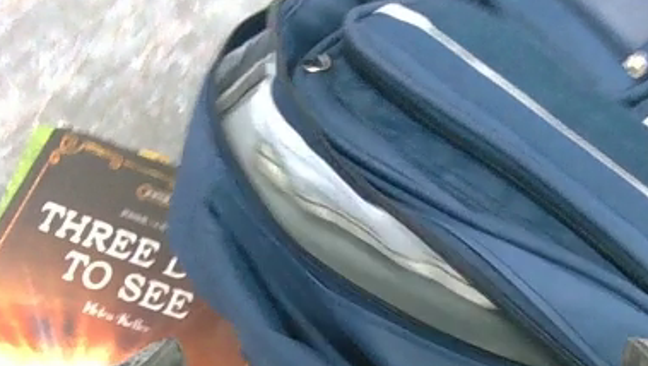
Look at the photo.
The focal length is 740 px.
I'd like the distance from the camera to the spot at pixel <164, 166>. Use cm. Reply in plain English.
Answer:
The spot at pixel <164, 166> is at a depth of 40.0 centimeters.
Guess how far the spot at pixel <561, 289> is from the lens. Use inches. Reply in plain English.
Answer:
Seen from the camera, the spot at pixel <561, 289> lies at a depth of 9.0 inches.
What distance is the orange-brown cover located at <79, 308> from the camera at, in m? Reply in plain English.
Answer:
The estimated depth of the orange-brown cover located at <79, 308> from the camera is 0.361 meters.
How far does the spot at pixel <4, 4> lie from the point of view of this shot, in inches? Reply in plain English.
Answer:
The spot at pixel <4, 4> appears at a camera distance of 19.6 inches.
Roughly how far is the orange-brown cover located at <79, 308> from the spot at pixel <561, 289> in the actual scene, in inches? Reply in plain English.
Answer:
Straight-line distance, the orange-brown cover located at <79, 308> to the spot at pixel <561, 289>: 9.2 inches.
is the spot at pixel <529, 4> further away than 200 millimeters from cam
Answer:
yes
